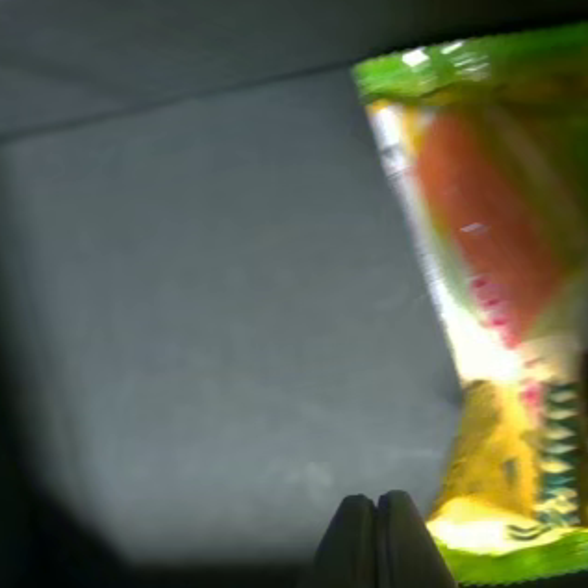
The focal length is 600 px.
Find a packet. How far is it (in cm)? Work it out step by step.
Position in the image: (481, 104)
Edge pixels: (481, 39), (568, 570)
Apparent size = sqrt((568 - 481)^2 + (570 - 39)^2) = 538 px
True size ≈ 11.9 cm
Depth = focal length * true size / apparent size = 600 * 11.9 / 538 = 13.3 cm
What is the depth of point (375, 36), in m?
0.13
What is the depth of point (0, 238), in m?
0.18
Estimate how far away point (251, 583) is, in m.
0.19
